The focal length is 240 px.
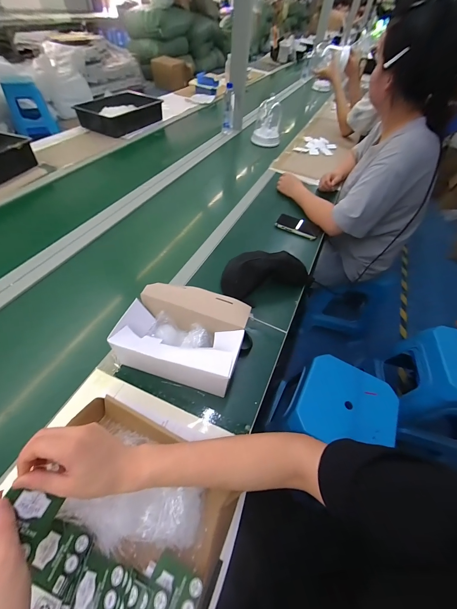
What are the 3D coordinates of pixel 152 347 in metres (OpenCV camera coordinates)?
(-0.146, 0.083, 0.466)

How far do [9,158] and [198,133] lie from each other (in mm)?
1421

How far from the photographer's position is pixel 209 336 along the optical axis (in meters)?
0.512

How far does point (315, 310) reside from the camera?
1.407 meters

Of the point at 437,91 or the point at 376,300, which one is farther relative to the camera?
the point at 376,300

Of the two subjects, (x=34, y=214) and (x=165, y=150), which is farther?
(x=165, y=150)

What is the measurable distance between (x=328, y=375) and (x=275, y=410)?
0.327m

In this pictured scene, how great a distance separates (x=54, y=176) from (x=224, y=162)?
2.982 feet

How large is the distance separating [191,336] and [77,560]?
350 millimetres

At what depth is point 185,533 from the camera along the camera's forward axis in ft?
1.174

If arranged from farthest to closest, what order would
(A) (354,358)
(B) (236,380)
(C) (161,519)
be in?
1. (A) (354,358)
2. (B) (236,380)
3. (C) (161,519)

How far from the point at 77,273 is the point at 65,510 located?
1248 millimetres

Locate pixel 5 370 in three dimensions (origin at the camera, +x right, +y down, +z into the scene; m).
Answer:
(-0.915, 0.271, 1.002)

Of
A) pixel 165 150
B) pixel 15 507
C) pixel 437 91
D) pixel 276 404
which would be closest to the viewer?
pixel 15 507

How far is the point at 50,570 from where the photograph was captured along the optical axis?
0.318 metres

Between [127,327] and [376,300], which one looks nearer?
[127,327]

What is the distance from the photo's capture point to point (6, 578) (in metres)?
0.239

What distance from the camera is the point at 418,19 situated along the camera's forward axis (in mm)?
612

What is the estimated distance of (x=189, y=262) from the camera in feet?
2.465

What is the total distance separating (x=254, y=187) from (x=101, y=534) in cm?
111.1

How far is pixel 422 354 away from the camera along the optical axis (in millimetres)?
943

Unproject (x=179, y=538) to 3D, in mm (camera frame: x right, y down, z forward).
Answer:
(-71, 339, 354)

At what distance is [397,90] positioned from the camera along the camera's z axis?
69.8cm
